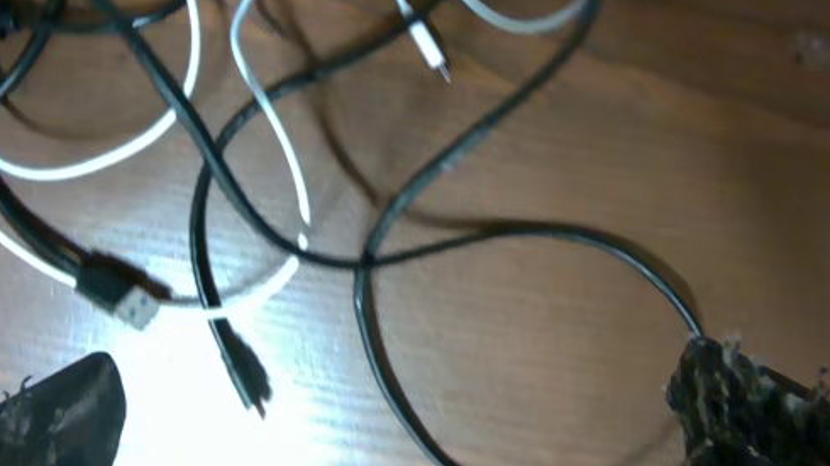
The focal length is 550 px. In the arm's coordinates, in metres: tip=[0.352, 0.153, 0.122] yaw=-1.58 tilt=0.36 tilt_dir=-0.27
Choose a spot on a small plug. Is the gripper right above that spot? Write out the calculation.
Small plug: at (420, 31)
Where the gripper would land: (355, 262)
Error right in the picture ≈ 0.025 m
Error up in the picture ≈ 0.091 m
Picture right, in the arm's axes = (cos(yaw), sin(yaw)) = (cos(-1.58), sin(-1.58)) = (-0.009, -1.000)
Picture up, in the arm's axes = (-sin(yaw), cos(yaw)) = (1.000, -0.009)
Move = error right × picture right + error up × picture up = 0.025 × (-0.009, -1.000) + 0.091 × (1.000, -0.009) = (0.091, -0.026) m
Target = tip + move = (0.352, 0.153) + (0.091, -0.026) = (0.443, 0.127) m
Length of the move = √(0.091² + (-0.026)²) = 0.095 m
Lined up (within 0.02 m)? 0.095 ≥ 0.02, so no
